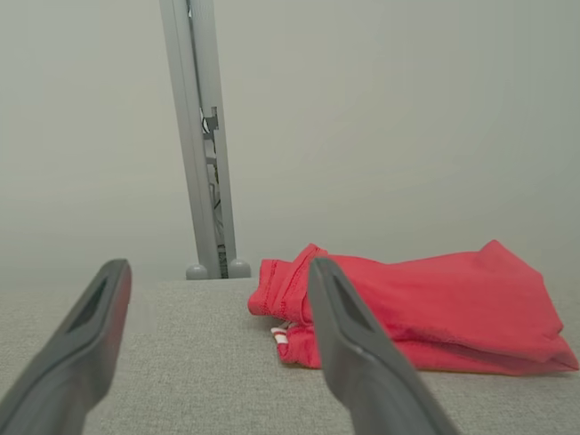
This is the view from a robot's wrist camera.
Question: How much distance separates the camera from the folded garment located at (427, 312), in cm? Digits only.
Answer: 32.2

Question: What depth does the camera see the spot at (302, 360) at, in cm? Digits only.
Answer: 30.7

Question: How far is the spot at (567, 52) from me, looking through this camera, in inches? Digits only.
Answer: 26.1

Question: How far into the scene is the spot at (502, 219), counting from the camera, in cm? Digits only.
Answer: 75.2

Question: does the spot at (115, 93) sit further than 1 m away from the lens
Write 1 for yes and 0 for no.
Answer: 0

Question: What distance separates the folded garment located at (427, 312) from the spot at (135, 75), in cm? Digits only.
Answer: 52.3

